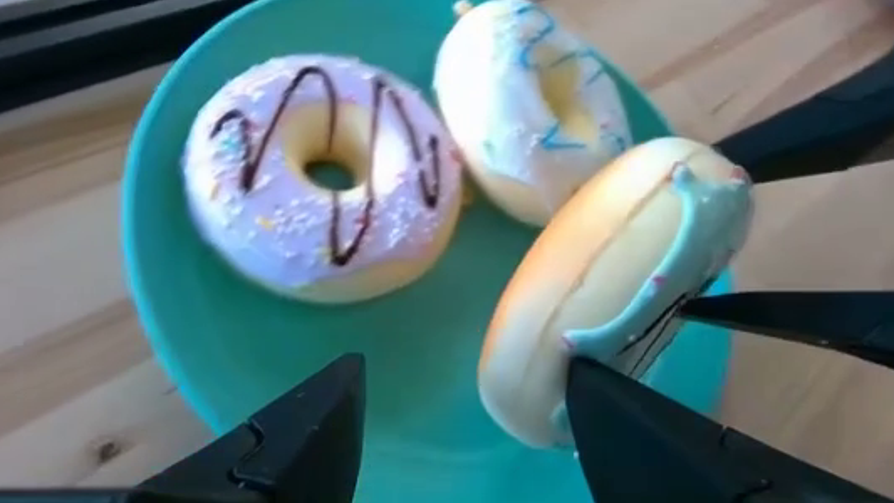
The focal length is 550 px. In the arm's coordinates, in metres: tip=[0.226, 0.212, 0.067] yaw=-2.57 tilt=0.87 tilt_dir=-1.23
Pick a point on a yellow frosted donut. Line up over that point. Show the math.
Yellow frosted donut: at (611, 289)
Going straight down, the gripper lands at: (470, 393)
Offset right in the image ≈ 0.018 m
Offset up in the image ≈ 0.013 m
Image right, in the arm's axes = (cos(yaw), sin(yaw)) = (cos(-2.57), sin(-2.57)) = (-0.841, -0.541)
Image up, in the arm's axes = (-sin(yaw), cos(yaw)) = (0.541, -0.841)
Move = offset right × image right + offset up × image up = 0.018 × (-0.841, -0.541) + 0.013 × (0.541, -0.841) = (-0.008, -0.021) m
Target = tip + move = (0.226, 0.212) + (-0.008, -0.021) = (0.218, 0.191) m
Distance to move = √((-0.008)² + (-0.021)²) = 0.022 m
Lined up before moving (within 0.02 m)? 0.022 ≥ 0.02, so no
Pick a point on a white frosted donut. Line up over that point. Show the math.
White frosted donut: at (535, 104)
Going straight down, the gripper lands at: (470, 393)
Offset right in the image ≈ 0.025 m
Offset up in the image ≈ 0.094 m
Image right, in the arm's axes = (cos(yaw), sin(yaw)) = (cos(-2.57), sin(-2.57)) = (-0.841, -0.541)
Image up, in the arm's axes = (-sin(yaw), cos(yaw)) = (0.541, -0.841)
Move = offset right × image right + offset up × image up = 0.025 × (-0.841, -0.541) + 0.094 × (0.541, -0.841) = (0.030, -0.093) m
Target = tip + move = (0.226, 0.212) + (0.030, -0.093) = (0.256, 0.119) m
Distance to move = √(0.030² + (-0.093)²) = 0.098 m
Lined up before moving (within 0.02 m)? 0.098 ≥ 0.02, so no
